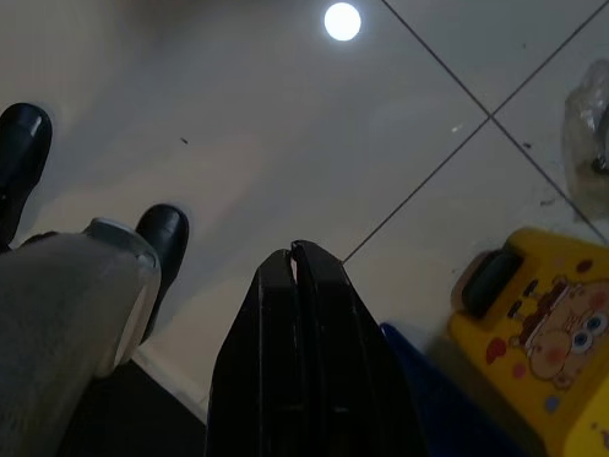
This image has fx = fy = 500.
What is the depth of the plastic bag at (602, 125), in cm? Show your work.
Actual size ≈ 20.7 cm
Opposite edges: (602, 60), (602, 217)
Size in the image = 217 - 60 = 157 px
Distance from the camera = focal length · actual size / size in the image = 500 · 20.7 / 157 = 65.9 cm
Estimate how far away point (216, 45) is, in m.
0.635
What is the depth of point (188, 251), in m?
0.669
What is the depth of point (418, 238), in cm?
67.2
